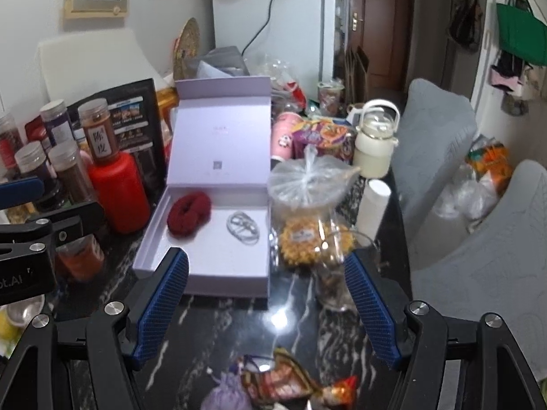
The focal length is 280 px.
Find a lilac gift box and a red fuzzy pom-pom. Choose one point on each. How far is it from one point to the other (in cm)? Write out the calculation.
Lilac gift box: at (221, 137), depth ≈ 59.4 cm
Red fuzzy pom-pom: at (188, 214), depth ≈ 50.1 cm
Offset across the image ≈ 16.4 cm
Depth offset = 59.4 - 50.1 = 9.3 cm
Straight-line distance = √(offset across the image² + depth offset²) = √(16.4² + 9.3²) = 18.9 cm
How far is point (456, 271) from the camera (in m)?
0.52
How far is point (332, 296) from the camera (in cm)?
35.8
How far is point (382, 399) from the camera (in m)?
0.26
